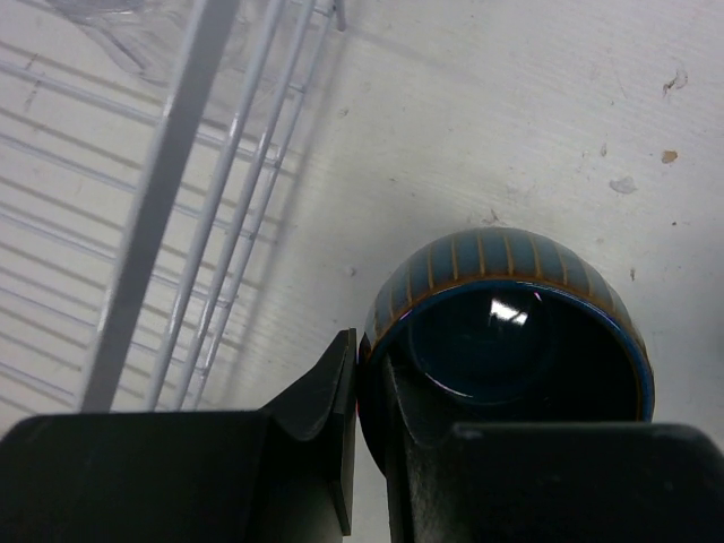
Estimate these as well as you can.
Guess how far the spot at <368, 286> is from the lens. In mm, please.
185 mm
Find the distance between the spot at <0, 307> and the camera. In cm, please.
20.6 cm
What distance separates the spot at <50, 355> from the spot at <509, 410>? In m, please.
0.205 m
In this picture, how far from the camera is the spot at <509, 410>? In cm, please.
15.3 cm
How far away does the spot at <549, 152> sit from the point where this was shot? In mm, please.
171 mm
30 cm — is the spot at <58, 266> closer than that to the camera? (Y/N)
Y
